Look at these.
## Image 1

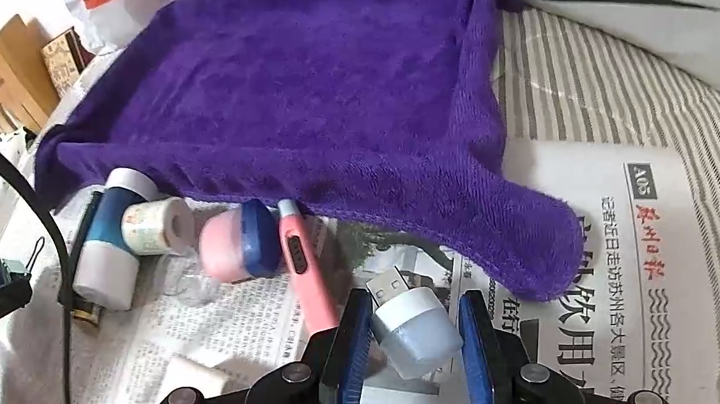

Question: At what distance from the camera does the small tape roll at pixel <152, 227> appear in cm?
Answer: 15.4

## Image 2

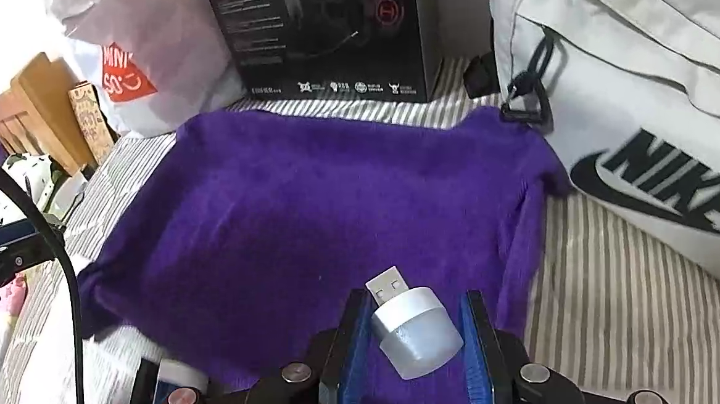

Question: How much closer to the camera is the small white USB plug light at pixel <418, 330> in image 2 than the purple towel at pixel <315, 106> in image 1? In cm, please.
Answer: 11.1

